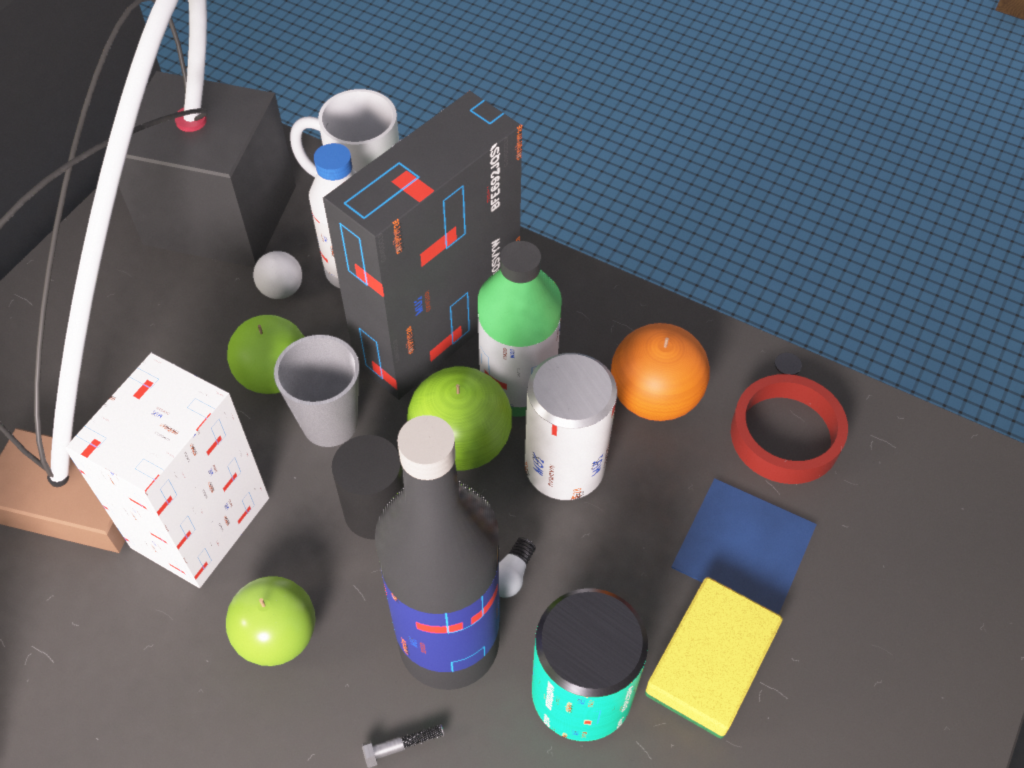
Any idea how far the cylinder near (366, 480) is from the bulb near (514, 567)? Tell me briefly. It's about 13.1cm.
what depth is the cylinder near (366, 480) at
Tell me briefly. Maybe 83.0cm.
So how far away from us is the bottle near (517, 321) in this picture? Tell me briefly. 84.5cm, roughly.
How far back from the lens is the bulb near (514, 567)? Tell me briefly. About 85.0cm from the camera.
depth of the can near (568, 425)
Tell me briefly. Close to 80.8cm.
I need to know which of pixel (1018, 269) and pixel (490, 428) is farther from the camera. Tell me briefly. That would be pixel (1018, 269).
Tell me the distance from the camera to pixel (270, 371). Tell me briefly. The camera is 91.8cm from pixel (270, 371).
How far does the camera sit from pixel (399, 652)? Tell me briefly. Depth: 83.8cm.
